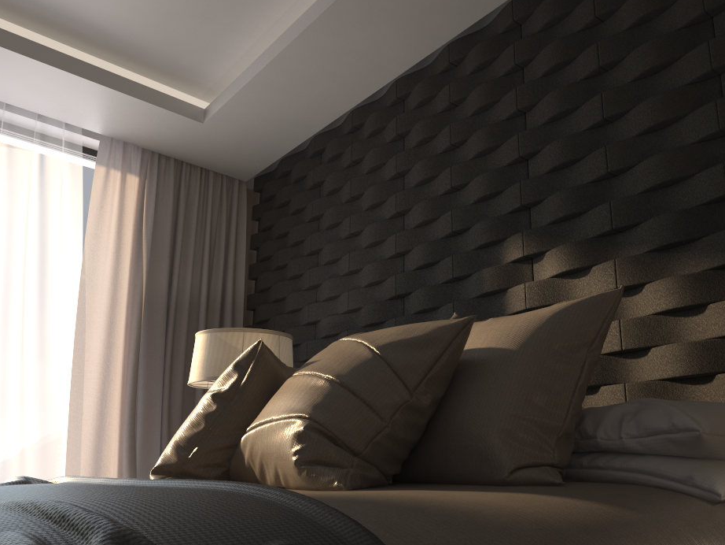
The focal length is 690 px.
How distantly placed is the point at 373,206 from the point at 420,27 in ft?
2.92

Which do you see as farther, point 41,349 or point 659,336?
point 41,349

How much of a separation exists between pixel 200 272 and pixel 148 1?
174cm

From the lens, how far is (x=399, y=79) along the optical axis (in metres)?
3.41

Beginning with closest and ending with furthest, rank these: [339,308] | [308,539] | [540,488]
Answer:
[308,539] → [540,488] → [339,308]

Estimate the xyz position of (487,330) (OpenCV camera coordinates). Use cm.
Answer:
(32, 15, 174)

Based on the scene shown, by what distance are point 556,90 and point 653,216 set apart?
26.4 inches

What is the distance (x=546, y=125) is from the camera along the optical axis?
2539 mm

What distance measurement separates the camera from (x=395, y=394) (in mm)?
1585

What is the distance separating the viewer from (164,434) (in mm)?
4021

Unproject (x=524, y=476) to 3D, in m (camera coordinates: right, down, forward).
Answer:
(0.34, 0.43, 1.43)

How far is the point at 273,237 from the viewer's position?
4.39 meters

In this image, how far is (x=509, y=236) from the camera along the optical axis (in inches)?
103

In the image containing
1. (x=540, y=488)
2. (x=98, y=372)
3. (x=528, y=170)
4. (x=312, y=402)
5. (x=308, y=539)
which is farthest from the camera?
(x=98, y=372)

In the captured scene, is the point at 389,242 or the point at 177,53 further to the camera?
the point at 177,53

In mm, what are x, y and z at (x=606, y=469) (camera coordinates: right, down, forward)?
(566, 460, 1555)

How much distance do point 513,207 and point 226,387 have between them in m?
1.29

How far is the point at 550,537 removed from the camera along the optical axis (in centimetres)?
100

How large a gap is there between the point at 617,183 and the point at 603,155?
0.35 ft

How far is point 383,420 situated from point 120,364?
2765mm

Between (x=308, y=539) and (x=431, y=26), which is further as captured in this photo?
(x=431, y=26)

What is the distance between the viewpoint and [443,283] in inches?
115

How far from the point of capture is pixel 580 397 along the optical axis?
1604 mm
